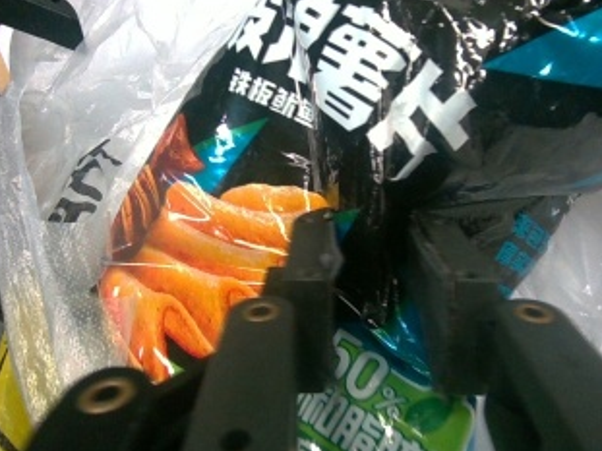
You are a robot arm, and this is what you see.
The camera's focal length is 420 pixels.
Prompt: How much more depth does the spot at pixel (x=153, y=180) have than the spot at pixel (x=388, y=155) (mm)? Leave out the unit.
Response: 49

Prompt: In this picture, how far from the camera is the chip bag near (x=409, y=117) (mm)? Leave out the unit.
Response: 88

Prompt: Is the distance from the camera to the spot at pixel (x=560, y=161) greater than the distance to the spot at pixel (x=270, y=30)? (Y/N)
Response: N

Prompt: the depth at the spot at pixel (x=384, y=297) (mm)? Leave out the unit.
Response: 103

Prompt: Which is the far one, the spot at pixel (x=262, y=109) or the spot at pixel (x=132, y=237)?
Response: spot at pixel (x=132, y=237)

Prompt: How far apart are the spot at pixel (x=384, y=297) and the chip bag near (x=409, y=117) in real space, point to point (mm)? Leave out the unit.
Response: 44

